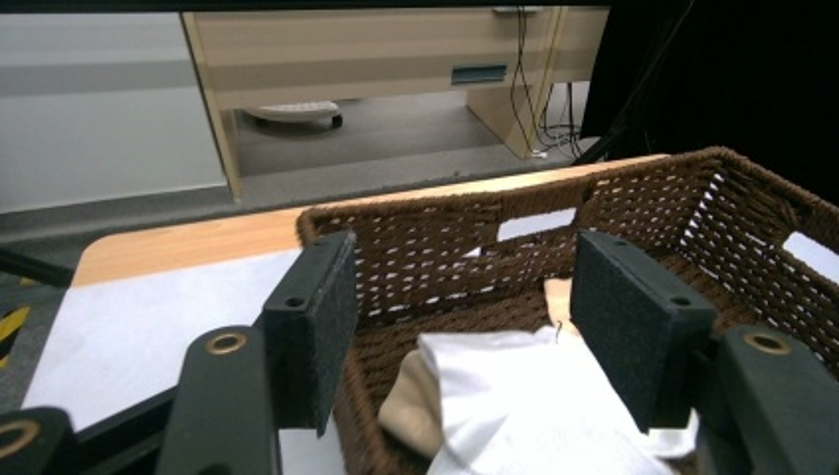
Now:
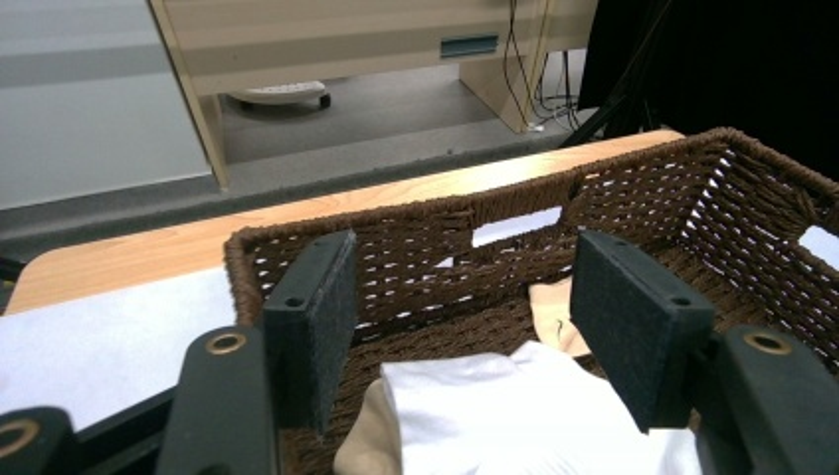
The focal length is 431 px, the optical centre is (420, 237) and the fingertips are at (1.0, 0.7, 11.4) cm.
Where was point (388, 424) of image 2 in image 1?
[425, 387]
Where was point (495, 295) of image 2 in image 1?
[513, 288]
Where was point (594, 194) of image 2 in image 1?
[604, 199]
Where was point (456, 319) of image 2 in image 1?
[478, 306]
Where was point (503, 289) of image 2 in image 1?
[520, 283]
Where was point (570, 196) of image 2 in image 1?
[584, 200]
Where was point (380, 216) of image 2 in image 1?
[424, 205]
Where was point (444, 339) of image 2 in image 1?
[469, 322]
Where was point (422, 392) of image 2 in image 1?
[458, 354]
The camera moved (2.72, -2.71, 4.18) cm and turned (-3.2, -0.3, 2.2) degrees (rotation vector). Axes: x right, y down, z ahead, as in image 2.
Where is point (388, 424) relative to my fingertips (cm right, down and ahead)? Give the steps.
Same point in image 1: (425, 387)
Lens distortion: small
Without the rotation = (425, 387) rotated by (3.2, 0.3, -2.2) degrees = (432, 360)
Shift in y = 360 − 424 = -64 px
Pixels from centre = 360 − 237 = 123 px
Depth = (focal length × move down − pixels from centre × move ahead) / shift = (431 × (-2.71) − 123 × 4.18) / (-64) = (-1168.01 − 514.14) / (-64) = -1682.15 / (-64) = 26.3 cm
Right of the camera = (x − centre x) × depth / focal length = (388 − 420) × 26.3 / 431 = -2.0 cm
Down from the camera = (y − centre y) × depth / focal length = (424 − 237) × 26.3 / 431 = 11.4 cm
Offset = (right, down, depth) − fingertips = (-2.0, 11.4, 26.3) − (1.0, 0.7, 11.4) = (-3.0, 10.7, 14.9) cm
Between the fingers? no
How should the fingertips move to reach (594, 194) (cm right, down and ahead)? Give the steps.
Same point in image 1: (604, 199)
Lens distortion: small
Without the rotation = (604, 199) rotated by (3.2, 0.3, -2.2) degrees = (606, 167)
Shift in y = 167 − 194 = -27 px
Pixels from centre = 167 − 237 = -70 px
Depth = (focal length × move down − pixels from centre × move ahead) / shift = (431 × (-2.71) − (-70) × 4.18) / (-27) = (-1168.01 − (-292.6)) / (-27) = -875.41 / (-27) = 32.4 cm
Right of the camera = (x − centre x) × depth / focal length = (594 − 420) × 32.4 / 431 = 13.1 cm
Down from the camera = (y − centre y) × depth / focal length = (194 − 237) × 32.4 / 431 = -3.2 cm
Offset = (right, down, depth) − fingertips = (13.1, -3.2, 32.4) − (1.0, 0.7, 11.4) = (12.1, -3.9, 21.0) cm
Between the fingers? no
